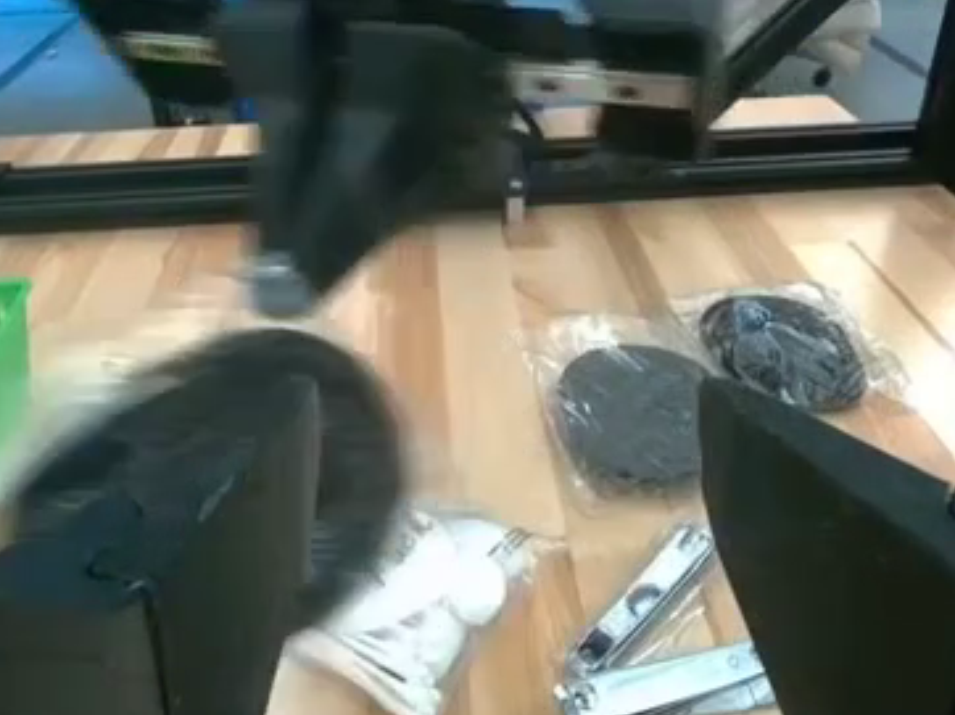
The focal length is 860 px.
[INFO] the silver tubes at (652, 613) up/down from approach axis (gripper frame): Down 170 mm.
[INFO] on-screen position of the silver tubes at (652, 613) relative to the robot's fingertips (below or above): Below.
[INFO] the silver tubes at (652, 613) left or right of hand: Right.
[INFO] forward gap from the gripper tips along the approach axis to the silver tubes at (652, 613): 151 mm.
